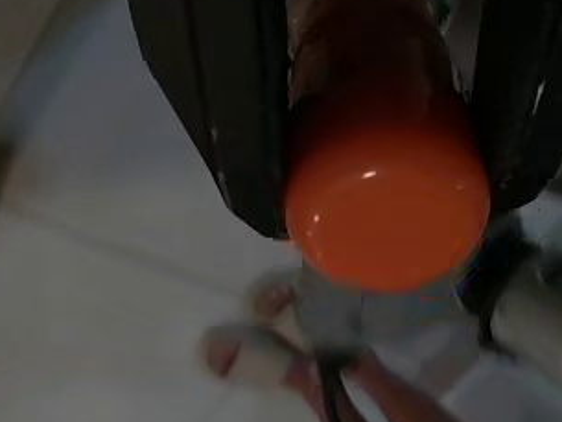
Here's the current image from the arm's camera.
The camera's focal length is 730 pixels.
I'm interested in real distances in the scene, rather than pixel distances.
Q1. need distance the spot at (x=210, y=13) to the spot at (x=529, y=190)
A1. 4.2 centimeters

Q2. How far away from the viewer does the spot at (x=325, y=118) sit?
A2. 8.7 centimeters

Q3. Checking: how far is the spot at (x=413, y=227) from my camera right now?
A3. 8.4 centimeters

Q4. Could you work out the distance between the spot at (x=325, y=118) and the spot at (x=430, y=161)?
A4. 1.4 centimeters

